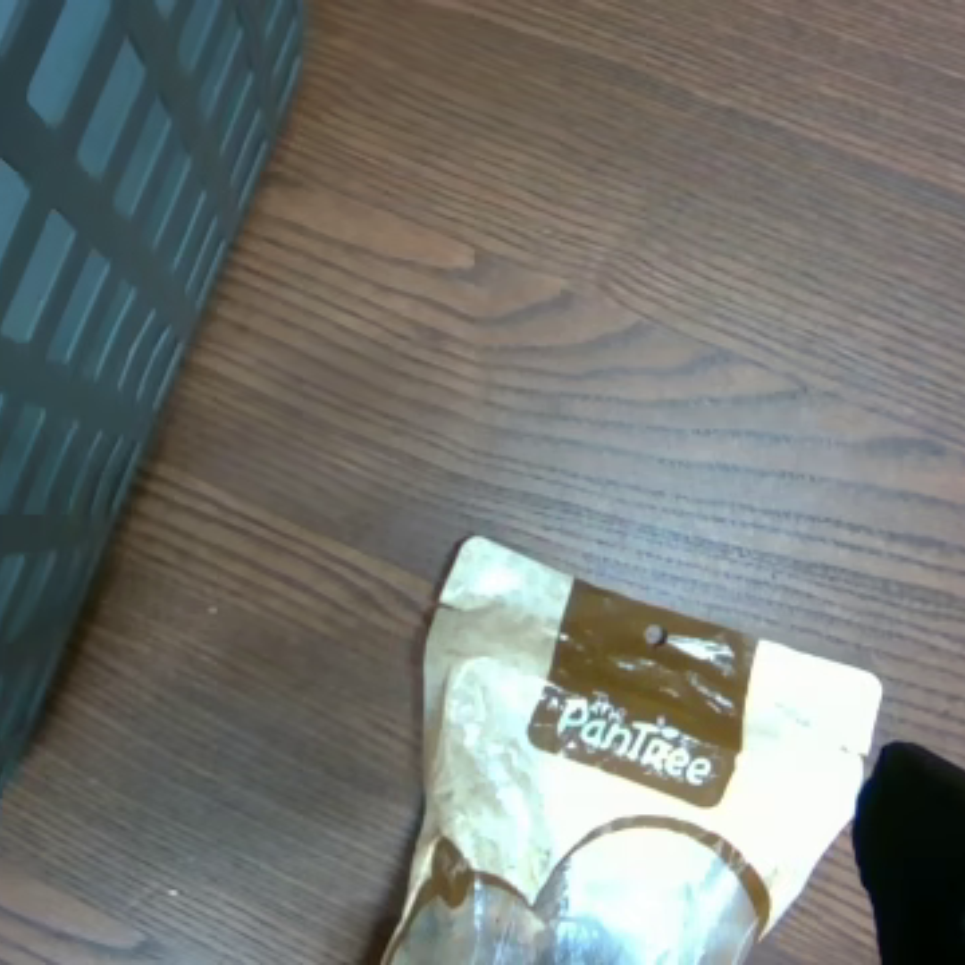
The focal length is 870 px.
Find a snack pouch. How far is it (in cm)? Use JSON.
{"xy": [647, 741], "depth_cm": 30.0}
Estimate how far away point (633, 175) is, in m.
0.336
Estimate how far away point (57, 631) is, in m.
0.289
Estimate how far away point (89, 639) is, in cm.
33.0
